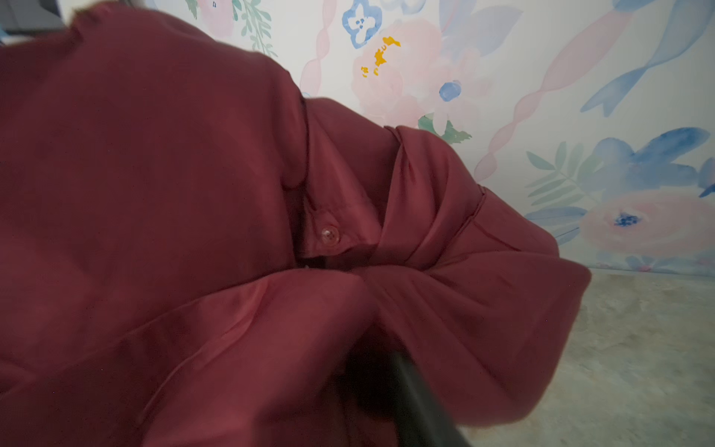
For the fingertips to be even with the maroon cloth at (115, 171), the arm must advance 1.2 centimetres.
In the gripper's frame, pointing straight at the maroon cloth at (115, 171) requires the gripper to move up.
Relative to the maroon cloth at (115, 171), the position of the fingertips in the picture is lower.
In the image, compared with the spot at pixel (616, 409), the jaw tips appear higher.
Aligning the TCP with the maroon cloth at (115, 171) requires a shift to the left.
